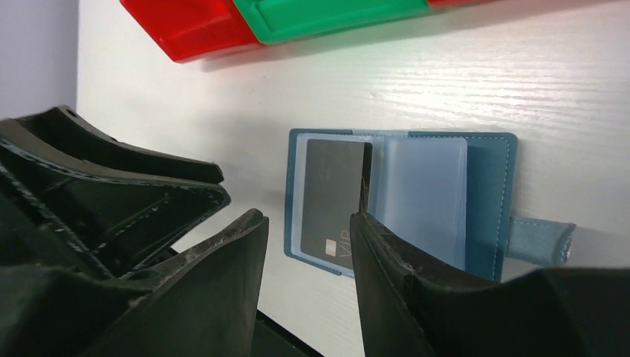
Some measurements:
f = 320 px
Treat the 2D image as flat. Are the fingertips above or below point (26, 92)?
below
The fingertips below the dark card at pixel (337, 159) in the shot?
yes
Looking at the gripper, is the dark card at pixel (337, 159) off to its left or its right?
right
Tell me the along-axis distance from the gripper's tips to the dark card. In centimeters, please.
7.0 cm
